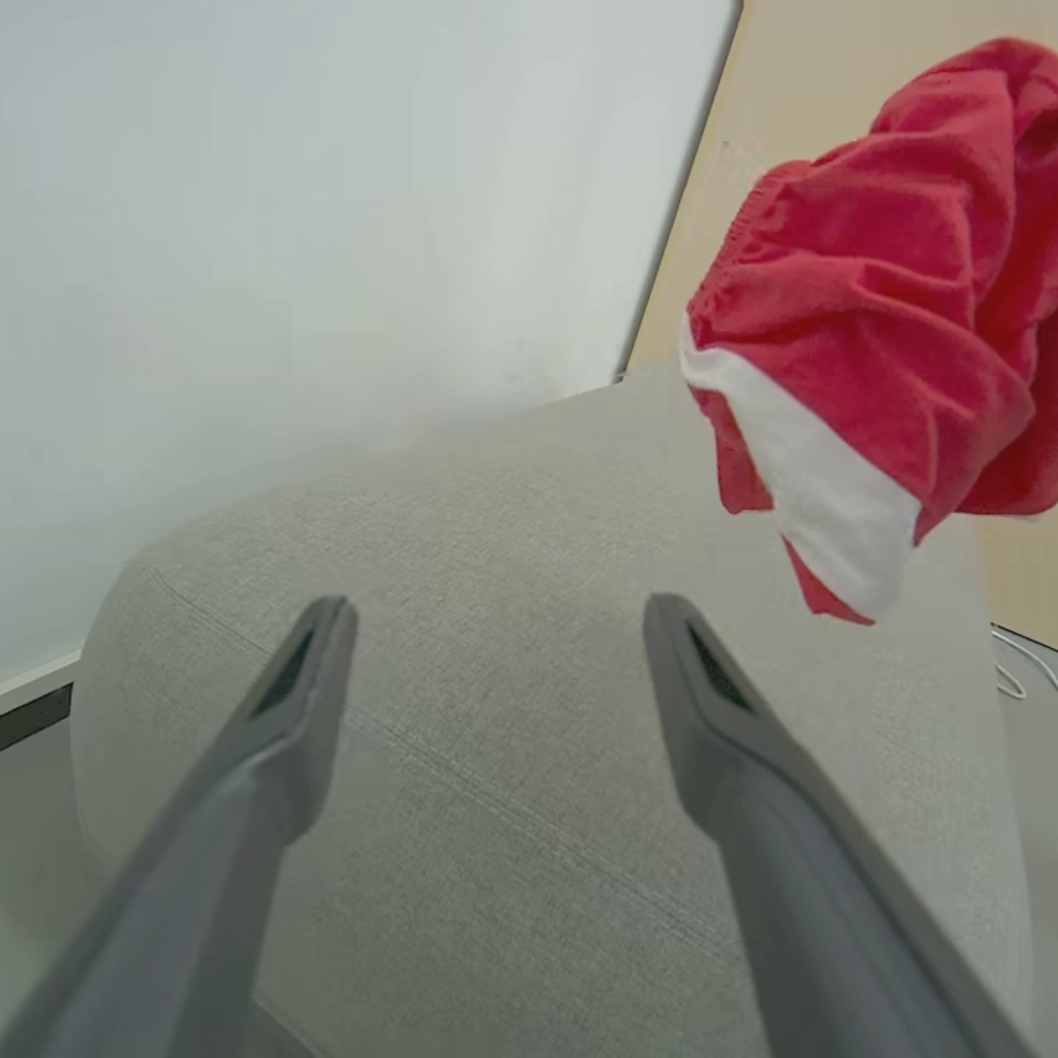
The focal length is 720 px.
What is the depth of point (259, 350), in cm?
73.8
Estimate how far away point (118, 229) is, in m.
0.560
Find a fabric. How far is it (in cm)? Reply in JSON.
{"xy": [895, 318], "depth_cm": 20.3}
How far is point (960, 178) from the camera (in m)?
0.199
